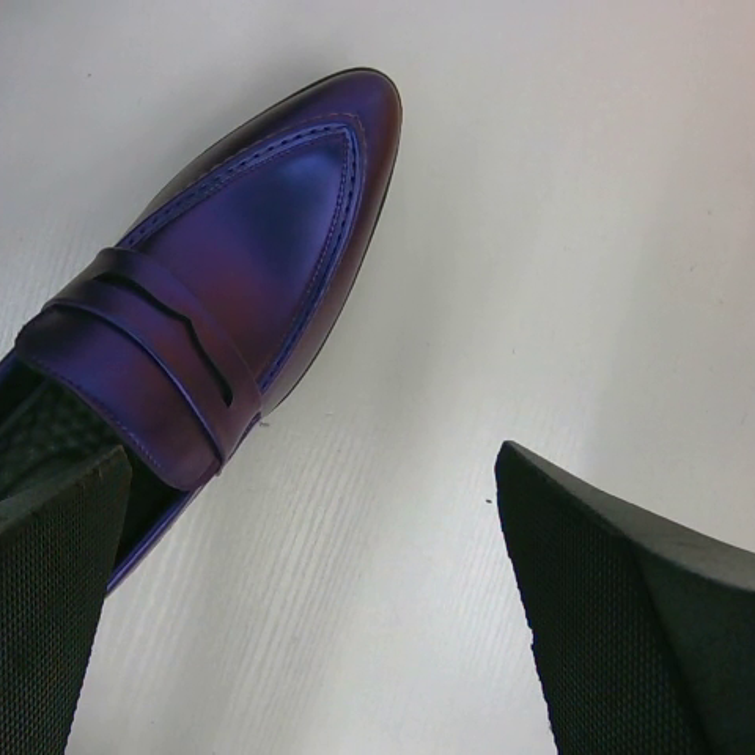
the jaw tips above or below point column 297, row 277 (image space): below
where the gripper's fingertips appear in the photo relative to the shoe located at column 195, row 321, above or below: below
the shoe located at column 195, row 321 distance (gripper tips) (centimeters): 8.6
